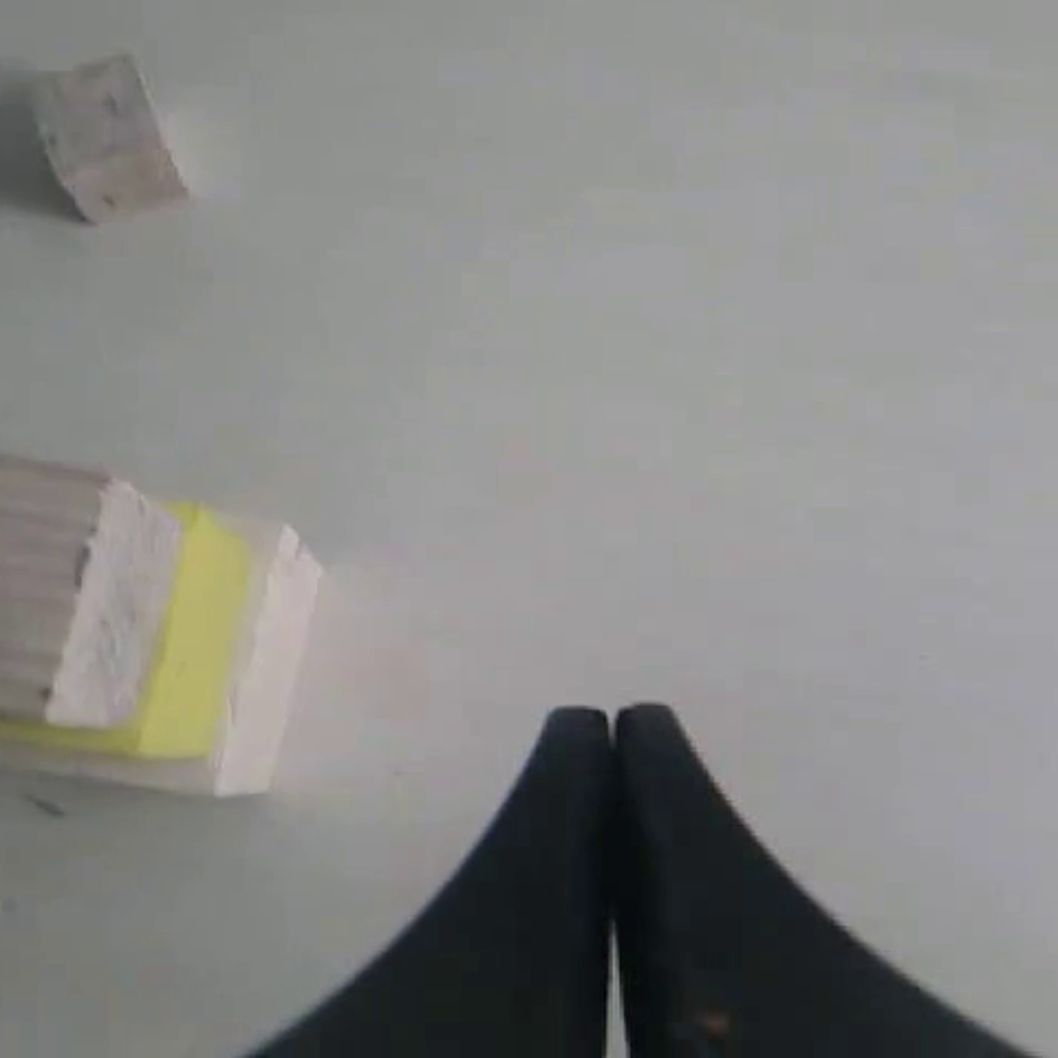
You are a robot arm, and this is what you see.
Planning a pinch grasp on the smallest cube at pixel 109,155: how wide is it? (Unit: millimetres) 37 millimeters or so.
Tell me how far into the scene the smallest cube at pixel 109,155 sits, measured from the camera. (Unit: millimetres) Estimated at 384 millimeters.
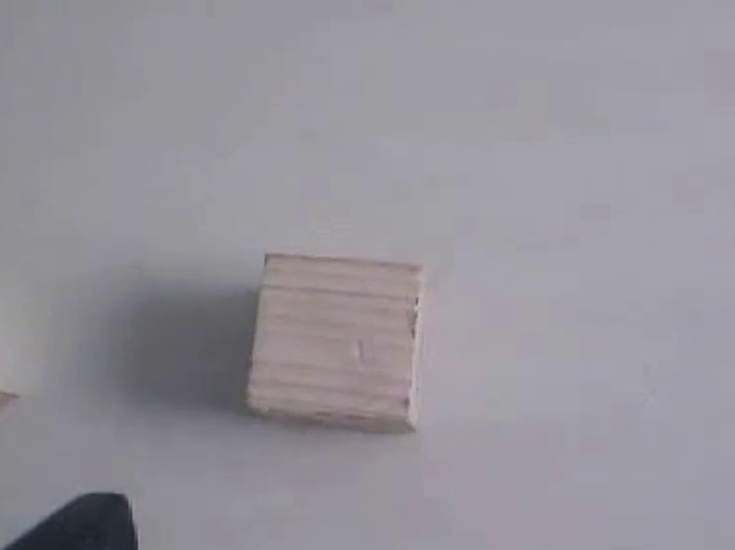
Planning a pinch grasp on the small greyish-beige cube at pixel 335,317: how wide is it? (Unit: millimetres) 50 millimeters or so.
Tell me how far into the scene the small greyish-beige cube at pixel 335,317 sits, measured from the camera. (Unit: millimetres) Estimated at 291 millimeters.
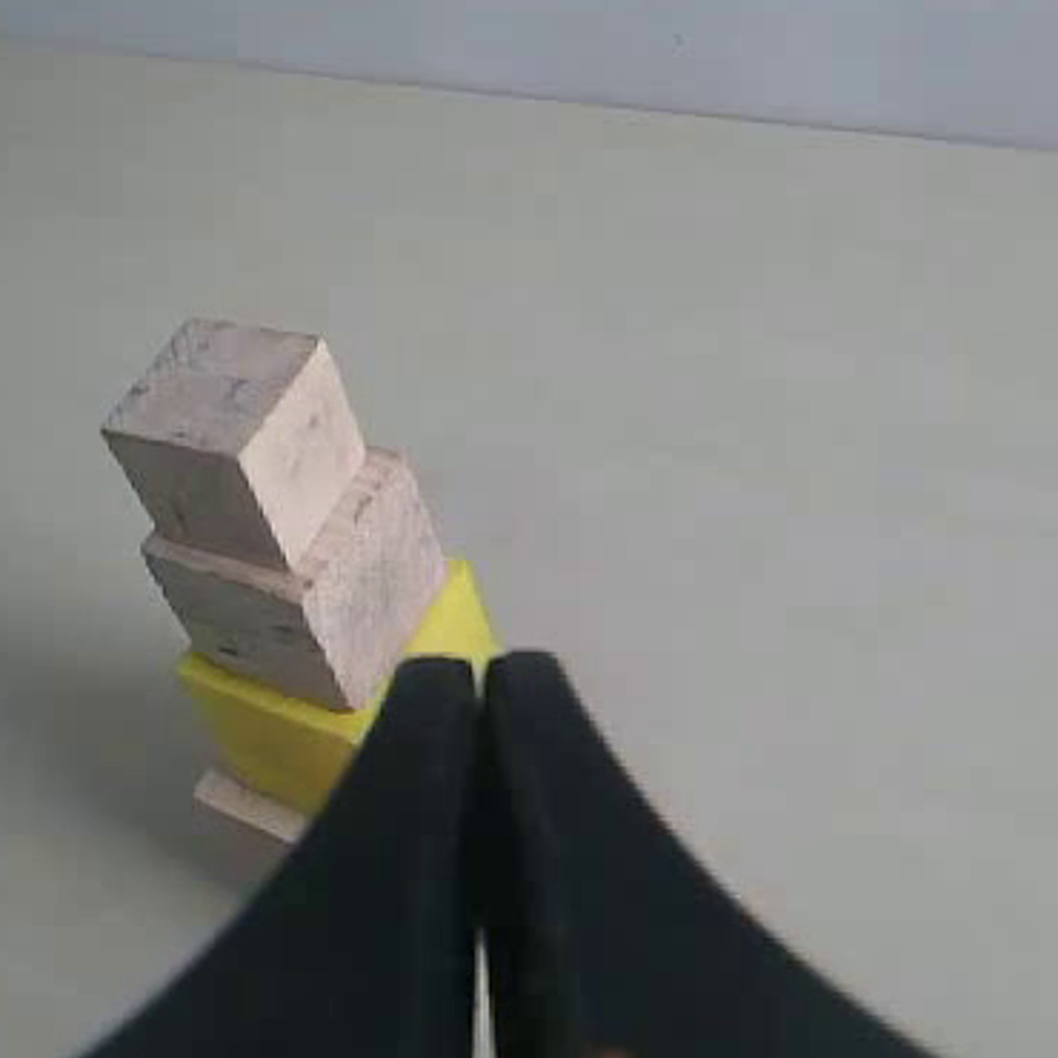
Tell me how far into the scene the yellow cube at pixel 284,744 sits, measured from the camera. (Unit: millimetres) Estimated at 378 millimeters.
